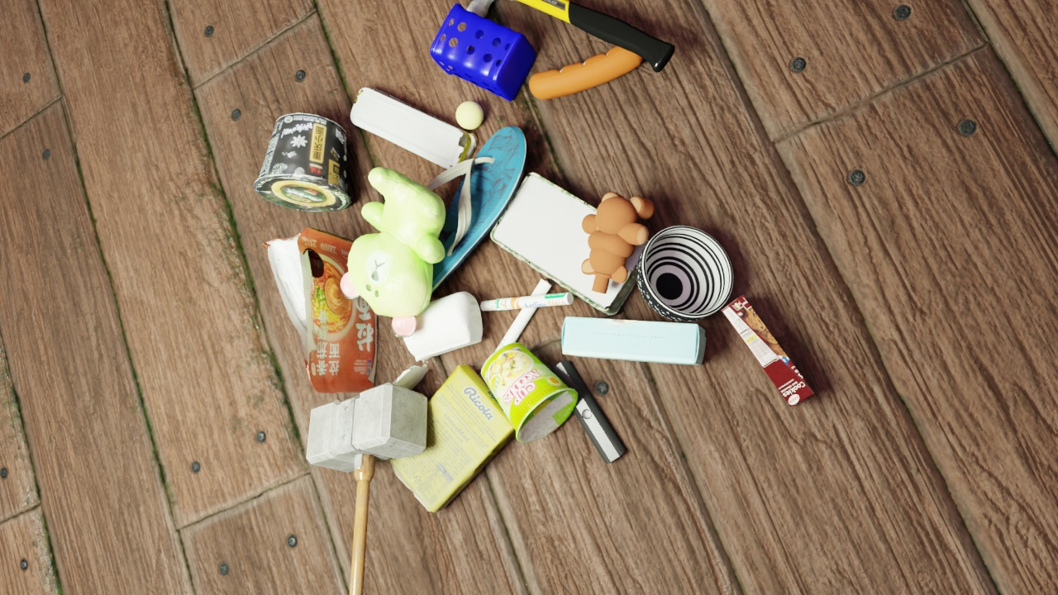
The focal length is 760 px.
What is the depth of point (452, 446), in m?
1.03
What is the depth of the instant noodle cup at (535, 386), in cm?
100.3
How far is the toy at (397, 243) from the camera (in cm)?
102.2
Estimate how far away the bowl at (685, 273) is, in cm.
96.0
